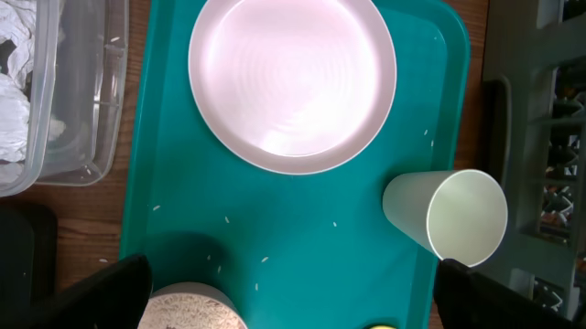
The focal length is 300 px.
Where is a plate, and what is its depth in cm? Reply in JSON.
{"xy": [294, 64], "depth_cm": 27.6}
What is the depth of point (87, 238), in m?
0.255
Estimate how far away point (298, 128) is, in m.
0.280
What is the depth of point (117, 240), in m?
0.260
